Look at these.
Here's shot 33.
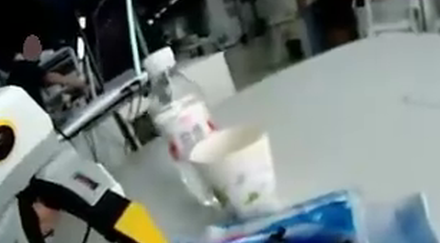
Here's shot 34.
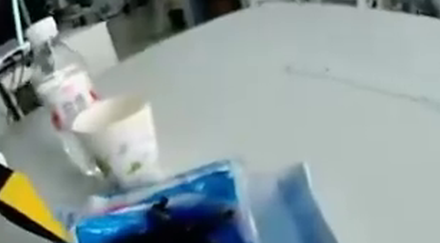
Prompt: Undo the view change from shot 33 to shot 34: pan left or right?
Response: left

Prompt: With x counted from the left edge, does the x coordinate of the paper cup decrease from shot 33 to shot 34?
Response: yes

